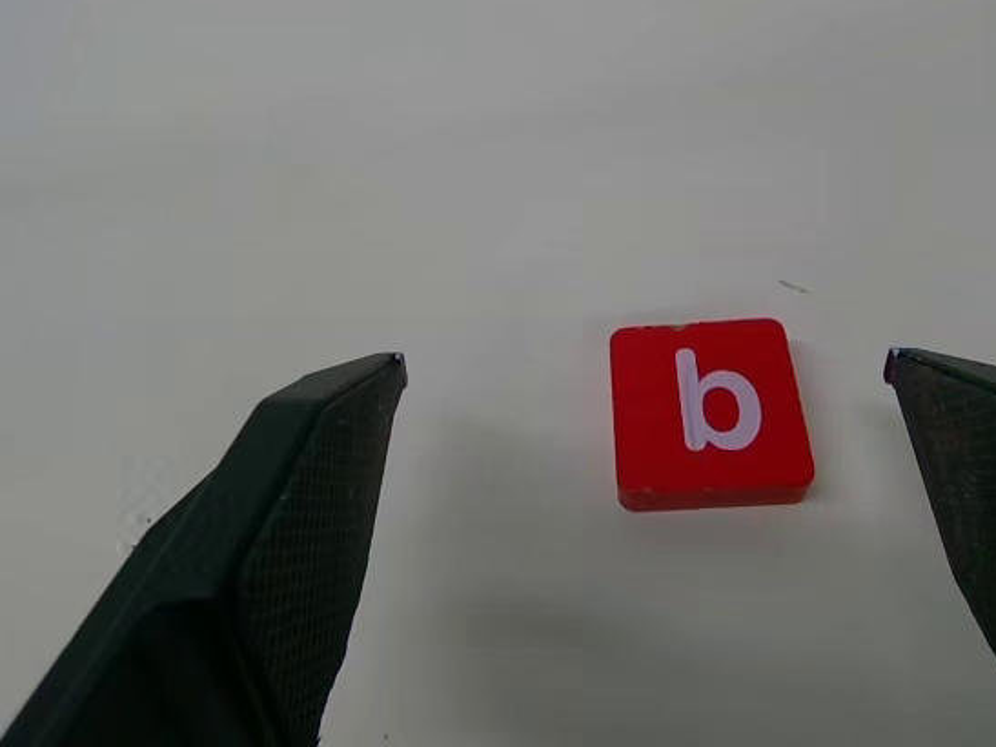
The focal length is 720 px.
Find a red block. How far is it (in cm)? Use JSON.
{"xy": [711, 419], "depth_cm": 12.0}
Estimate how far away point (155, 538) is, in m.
0.060
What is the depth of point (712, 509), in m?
0.123
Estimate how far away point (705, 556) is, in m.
0.118
